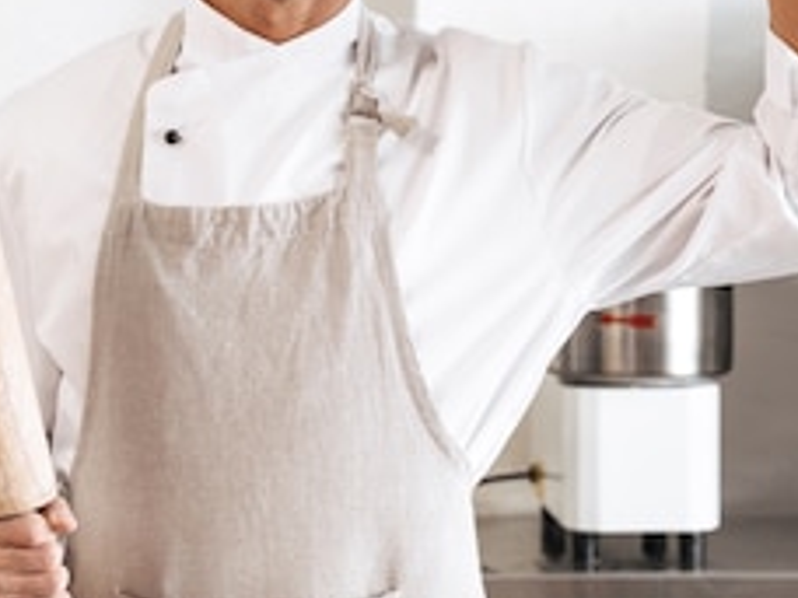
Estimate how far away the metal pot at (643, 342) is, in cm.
321.1
